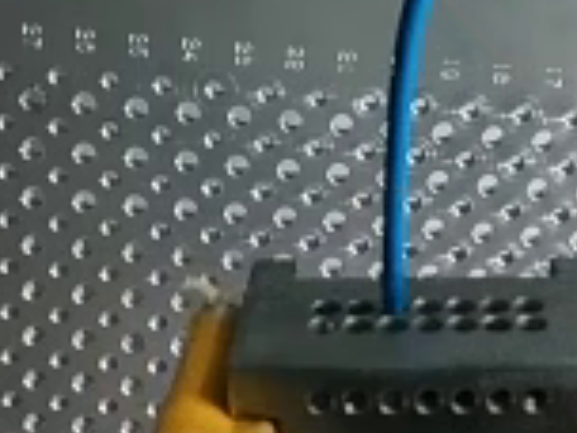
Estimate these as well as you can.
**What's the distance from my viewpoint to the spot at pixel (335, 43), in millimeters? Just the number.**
435

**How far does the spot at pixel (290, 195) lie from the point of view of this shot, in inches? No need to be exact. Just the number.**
18

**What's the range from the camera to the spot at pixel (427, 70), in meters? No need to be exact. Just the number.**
0.44

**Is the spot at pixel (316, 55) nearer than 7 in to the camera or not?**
no

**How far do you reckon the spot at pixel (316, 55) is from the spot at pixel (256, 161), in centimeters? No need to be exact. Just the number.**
5

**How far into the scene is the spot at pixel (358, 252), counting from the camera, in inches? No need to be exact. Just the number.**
18

